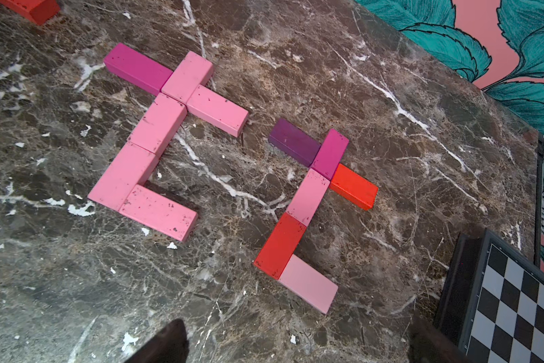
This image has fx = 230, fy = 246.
Would the pale pink block at (x=305, y=282) go between two walls 60 mm apart? True or false?
Answer:
true
Would the red foot block at (x=273, y=257) go between two walls 53 mm apart? True or false?
Answer:
true
To pick up the magenta block at (x=125, y=61), how wide is it across (millimeters)? Digits only.
Answer:
32
Could you estimate how far the magenta block at (x=125, y=61) is from the camera (millimeters)? Digits only.
Answer:
244
what length is the red foot block at (x=273, y=257)
[millimeters] Digits only.
Answer:
60
Next: overall length of the pale pink block at (x=305, y=282). [millimeters] Digits only.
Answer:
60
